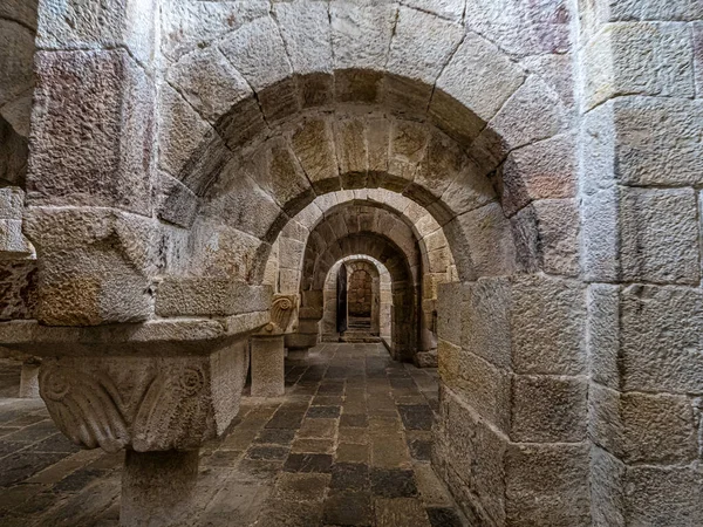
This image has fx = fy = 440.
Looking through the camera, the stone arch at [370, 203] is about 15.3 ft away.
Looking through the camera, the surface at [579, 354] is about 6.1 ft away.
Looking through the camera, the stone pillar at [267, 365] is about 13.1 ft away.
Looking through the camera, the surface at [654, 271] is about 5.7 ft away.
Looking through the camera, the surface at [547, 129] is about 6.2 ft away.
